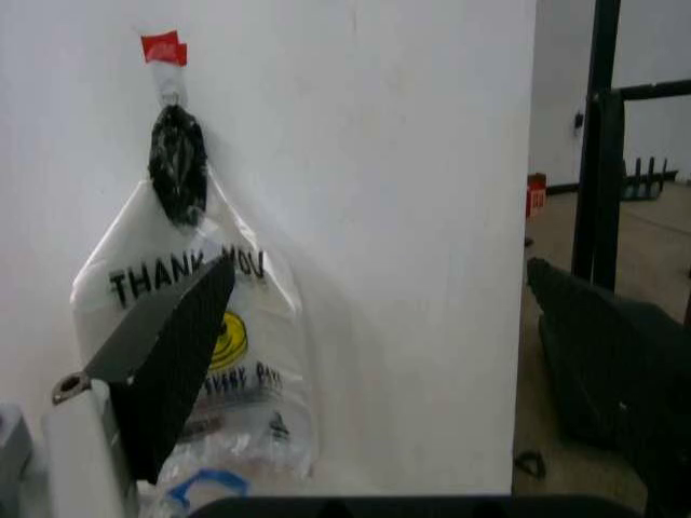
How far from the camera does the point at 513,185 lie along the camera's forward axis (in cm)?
53.0

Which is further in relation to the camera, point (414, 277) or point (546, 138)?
point (546, 138)

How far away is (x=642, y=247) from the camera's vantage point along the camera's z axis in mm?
1722

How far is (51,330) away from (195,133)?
1.161ft

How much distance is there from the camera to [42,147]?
49.8 centimetres

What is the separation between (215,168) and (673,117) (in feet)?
10.259

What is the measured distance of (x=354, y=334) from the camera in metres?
0.572

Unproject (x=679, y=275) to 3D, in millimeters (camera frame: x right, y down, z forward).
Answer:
(1425, 41, 1463)

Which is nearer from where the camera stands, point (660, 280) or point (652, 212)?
point (660, 280)

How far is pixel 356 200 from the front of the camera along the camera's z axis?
1.727 feet

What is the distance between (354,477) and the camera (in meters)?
0.634

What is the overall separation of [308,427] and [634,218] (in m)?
2.367

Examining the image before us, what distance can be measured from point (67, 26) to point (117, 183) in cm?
16.3

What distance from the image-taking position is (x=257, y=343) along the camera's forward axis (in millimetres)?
536

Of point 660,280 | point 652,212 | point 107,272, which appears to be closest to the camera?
point 107,272

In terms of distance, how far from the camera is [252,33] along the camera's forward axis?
0.473 m

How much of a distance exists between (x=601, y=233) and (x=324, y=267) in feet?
2.232

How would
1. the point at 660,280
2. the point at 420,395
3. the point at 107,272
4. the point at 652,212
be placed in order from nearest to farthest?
1. the point at 107,272
2. the point at 420,395
3. the point at 660,280
4. the point at 652,212

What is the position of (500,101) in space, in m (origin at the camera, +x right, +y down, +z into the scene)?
(0.229, -0.174, 0.504)

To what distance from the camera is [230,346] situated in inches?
21.15

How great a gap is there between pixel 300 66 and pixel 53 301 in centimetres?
47.7

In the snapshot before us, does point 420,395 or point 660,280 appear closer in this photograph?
point 420,395

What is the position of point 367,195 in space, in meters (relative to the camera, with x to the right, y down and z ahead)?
(0.038, -0.075, 0.526)
